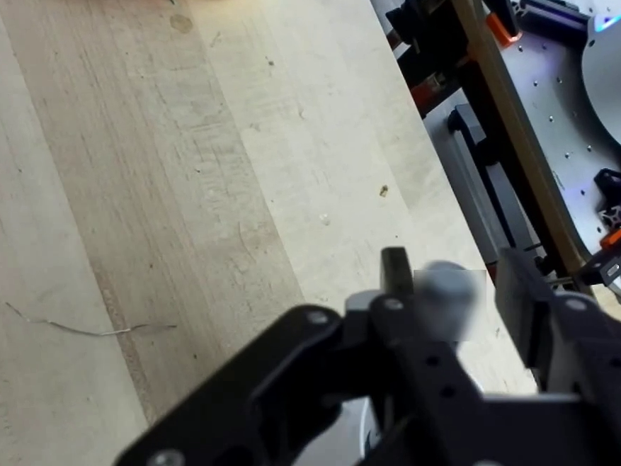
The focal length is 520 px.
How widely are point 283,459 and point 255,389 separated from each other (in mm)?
16

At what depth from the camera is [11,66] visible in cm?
25.9

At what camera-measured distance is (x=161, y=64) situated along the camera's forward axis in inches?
11.43

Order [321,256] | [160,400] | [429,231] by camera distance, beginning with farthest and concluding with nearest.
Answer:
1. [429,231]
2. [321,256]
3. [160,400]

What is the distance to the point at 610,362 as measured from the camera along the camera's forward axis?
92mm

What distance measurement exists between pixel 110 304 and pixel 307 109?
6.27 inches

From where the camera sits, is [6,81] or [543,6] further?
[543,6]

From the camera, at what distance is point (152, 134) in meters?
0.278

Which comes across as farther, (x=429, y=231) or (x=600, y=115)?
(x=600, y=115)

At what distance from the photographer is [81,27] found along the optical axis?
278 mm

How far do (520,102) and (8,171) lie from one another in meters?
0.430

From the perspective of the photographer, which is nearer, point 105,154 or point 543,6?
point 105,154

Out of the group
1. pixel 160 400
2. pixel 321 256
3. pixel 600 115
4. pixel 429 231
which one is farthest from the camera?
pixel 600 115

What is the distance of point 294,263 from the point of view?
29.0 cm

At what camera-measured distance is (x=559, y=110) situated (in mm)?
509

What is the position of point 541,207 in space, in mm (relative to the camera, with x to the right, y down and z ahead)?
(230, -26, 498)

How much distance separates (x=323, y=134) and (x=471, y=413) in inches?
10.16

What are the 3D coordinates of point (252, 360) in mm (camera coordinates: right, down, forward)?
(-11, 26, 106)

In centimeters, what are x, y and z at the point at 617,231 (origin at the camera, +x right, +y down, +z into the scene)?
(30.1, -0.1, 48.2)

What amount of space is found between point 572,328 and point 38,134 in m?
0.243

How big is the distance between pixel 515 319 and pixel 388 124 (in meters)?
0.223

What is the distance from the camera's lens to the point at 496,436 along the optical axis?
7.4cm

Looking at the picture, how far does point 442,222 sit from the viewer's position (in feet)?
1.121
